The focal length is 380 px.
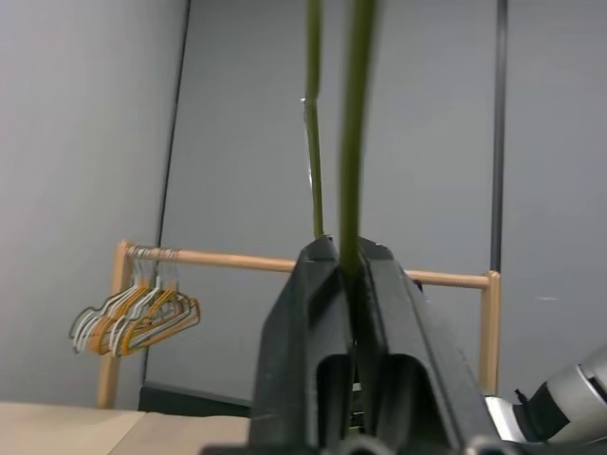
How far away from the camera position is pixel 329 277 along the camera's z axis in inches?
2.92

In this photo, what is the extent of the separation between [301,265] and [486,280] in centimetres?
77.8

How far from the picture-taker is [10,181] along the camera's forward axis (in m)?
0.783

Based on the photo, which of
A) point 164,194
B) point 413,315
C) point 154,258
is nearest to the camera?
point 413,315

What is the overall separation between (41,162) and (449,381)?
1.045 meters

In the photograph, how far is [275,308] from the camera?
0.237 feet

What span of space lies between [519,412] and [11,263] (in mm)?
952

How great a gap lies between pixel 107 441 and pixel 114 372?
0.165 m

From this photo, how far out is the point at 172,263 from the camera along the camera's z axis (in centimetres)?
75.8

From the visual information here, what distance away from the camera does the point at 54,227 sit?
3.007 feet

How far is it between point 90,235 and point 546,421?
113.3cm

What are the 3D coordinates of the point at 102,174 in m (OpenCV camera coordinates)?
(-0.612, -0.159, 1.115)

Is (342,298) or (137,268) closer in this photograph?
(342,298)

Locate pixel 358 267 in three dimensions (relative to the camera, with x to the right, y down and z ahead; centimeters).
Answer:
(1.1, 0.8, 7.7)

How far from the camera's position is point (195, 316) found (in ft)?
2.846

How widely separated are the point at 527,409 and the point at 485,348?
0.404 metres

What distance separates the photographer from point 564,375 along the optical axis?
1.147ft

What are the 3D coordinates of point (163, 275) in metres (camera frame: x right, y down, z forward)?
(-0.292, 0.099, 0.763)

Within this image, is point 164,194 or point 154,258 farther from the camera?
point 164,194

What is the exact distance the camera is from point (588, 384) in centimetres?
32.9

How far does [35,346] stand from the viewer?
0.872 m

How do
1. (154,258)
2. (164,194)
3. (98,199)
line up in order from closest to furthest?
(154,258) → (98,199) → (164,194)

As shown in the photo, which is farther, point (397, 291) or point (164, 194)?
point (164, 194)
